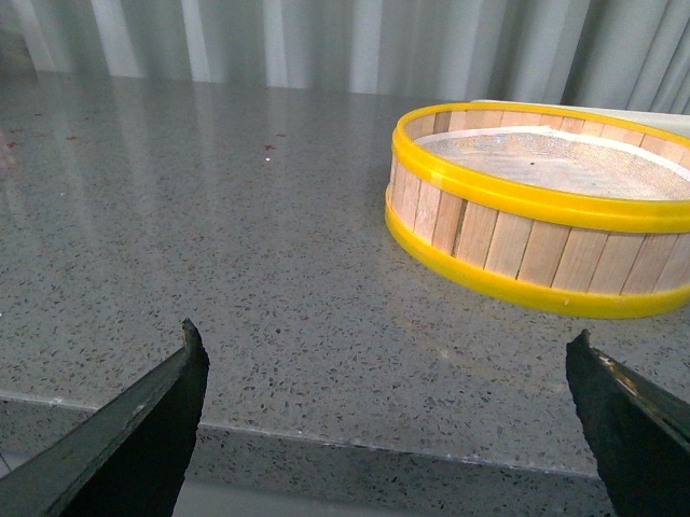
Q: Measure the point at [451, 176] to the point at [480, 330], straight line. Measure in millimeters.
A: 83 mm
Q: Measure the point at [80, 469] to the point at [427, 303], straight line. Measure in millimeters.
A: 194 mm
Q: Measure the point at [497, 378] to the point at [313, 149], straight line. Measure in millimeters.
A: 346 mm
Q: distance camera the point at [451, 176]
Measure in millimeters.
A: The point at [451, 176] sits about 230 mm away.
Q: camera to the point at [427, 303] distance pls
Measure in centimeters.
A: Looks like 23.6 cm.
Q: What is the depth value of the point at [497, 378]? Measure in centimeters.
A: Its depth is about 19.1 cm.
